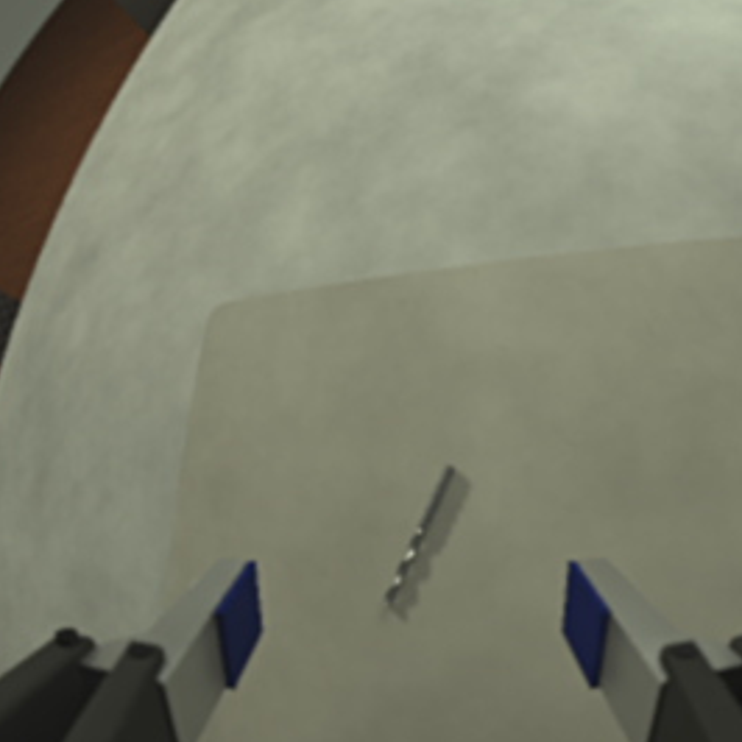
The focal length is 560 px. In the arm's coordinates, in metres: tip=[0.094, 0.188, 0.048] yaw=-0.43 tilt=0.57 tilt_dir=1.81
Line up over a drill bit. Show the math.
Drill bit: at (422, 525)
Going straight down, the gripper lands at: (478, 593)
Error right in the picture ≈ -0.019 m
Error up in the picture ≈ 0.024 m
Picture right, in the arm's axes = (cos(yaw), sin(yaw)) = (cos(-0.43), sin(-0.43)) = (0.909, -0.417)
Picture up, in the arm's axes = (-sin(yaw), cos(yaw)) = (0.417, 0.909)
Move = error right * picture right + error up * picture up = -0.019 * (0.909, -0.417) + 0.024 * (0.417, 0.909) = (-0.007, 0.030) m
New position = tip + move = (0.094, 0.188) + (-0.007, 0.030) = (0.087, 0.218) m
Length of the move = sqrt((-0.007)^2 + 0.030^2) = 0.031 m
Already lined up (within 0.02 m)? 0.031 >= 0.02, so no
